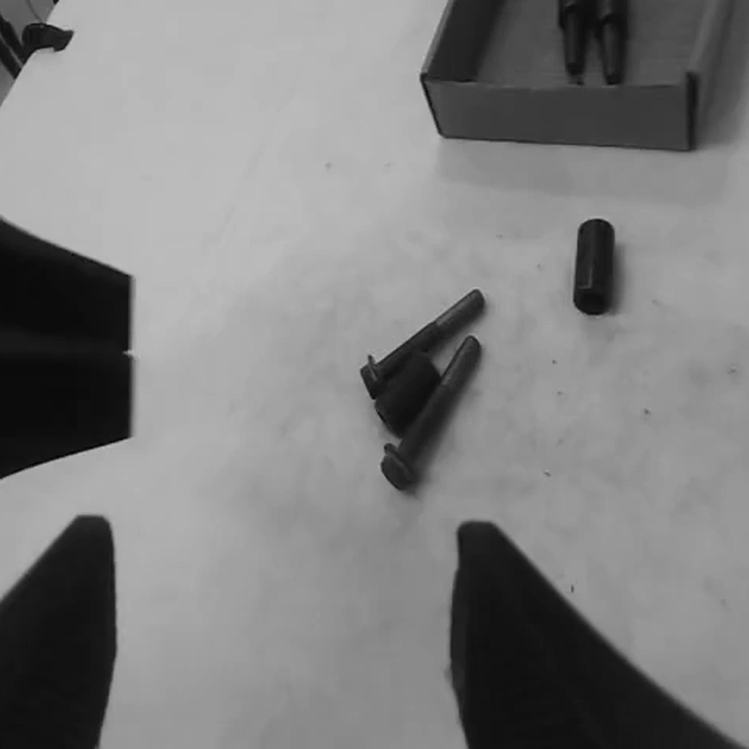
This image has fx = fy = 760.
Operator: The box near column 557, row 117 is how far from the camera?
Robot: 15.0 inches or so.
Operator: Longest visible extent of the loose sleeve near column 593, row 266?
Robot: Somewhere around 1.7 inches.
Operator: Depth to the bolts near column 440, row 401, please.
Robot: Somewhere near 13.6 inches.
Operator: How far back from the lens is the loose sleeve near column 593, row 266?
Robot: Roughly 13.3 inches.
